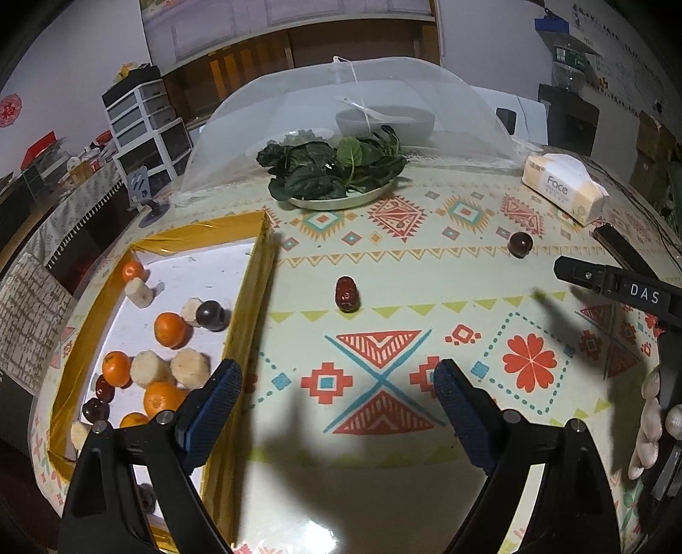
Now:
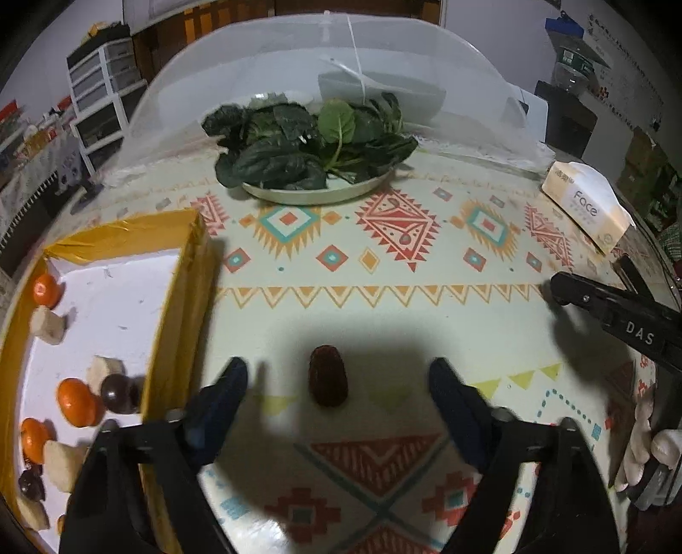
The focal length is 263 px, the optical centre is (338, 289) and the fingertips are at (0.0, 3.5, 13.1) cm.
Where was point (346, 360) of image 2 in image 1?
[359, 290]
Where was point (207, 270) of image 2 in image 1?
[271, 250]
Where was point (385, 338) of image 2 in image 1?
[384, 278]
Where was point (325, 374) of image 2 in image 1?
[345, 293]
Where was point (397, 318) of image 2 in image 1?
[392, 268]
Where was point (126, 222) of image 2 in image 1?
[209, 221]
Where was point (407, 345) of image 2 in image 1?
[399, 281]
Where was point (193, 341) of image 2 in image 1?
[262, 290]
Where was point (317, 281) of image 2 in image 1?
[342, 251]
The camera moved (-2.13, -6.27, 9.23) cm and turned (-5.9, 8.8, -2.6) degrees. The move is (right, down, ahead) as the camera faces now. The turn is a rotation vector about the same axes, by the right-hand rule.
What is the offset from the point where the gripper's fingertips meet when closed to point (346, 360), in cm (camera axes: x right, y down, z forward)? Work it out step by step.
Match in image 1: (359, 290)
Lens distortion: small
Corrected for the turn = (359, 290) rotated by (5.9, -8.8, 2.6) degrees = (319, 263)
Shift in y = 263 - 360 = -97 px
Pixels from centre = 263 - 289 = -26 px
Depth = (focal length * move down - pixels from centre * move ahead) / shift = (263 * (-6.27) - (-26) * 9.23) / (-97) = (-1649.01 - (-239.98)) / (-97) = -1409.03 / (-97) = 14.5 cm
Right of the camera ~ 0.4 cm
Down from the camera ~ 4.1 cm
From the fingertips = (right, down, depth) - fingertips = (0.4, 4.1, 14.5) - (0.0, 3.5, 13.1) = (0.4, 0.6, 1.4) cm
Would the fingertips close on that exact spot? maybe
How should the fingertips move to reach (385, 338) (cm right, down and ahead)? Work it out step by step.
Match in image 1: (384, 278)
Lens distortion: small
Corrected for the turn = (384, 278) rotated by (5.9, -8.8, 2.6) degrees = (344, 252)
Shift in y = 252 - 338 = -86 px
Pixels from centre = 252 - 289 = -37 px
Depth = (focal length * move down - pixels from centre * move ahead) / shift = (263 * (-6.27) - (-37) * 9.23) / (-86) = (-1649.01 - (-341.51)) / (-86) = -1307.5 / (-86) = 15.2 cm
Right of the camera = (x - centre x) * depth / focal length = (385 - 338) * 15.2 / 263 = 2.7 cm
Down from the camera = (y - centre y) * depth / focal length = (338 - 289) * 15.2 / 263 = 2.8 cm
From the fingertips = (right, down, depth) - fingertips = (2.7, 2.8, 15.2) - (0.0, 3.5, 13.1) = (2.7, -0.7, 2.1) cm
Would the fingertips close on that exact spot? no
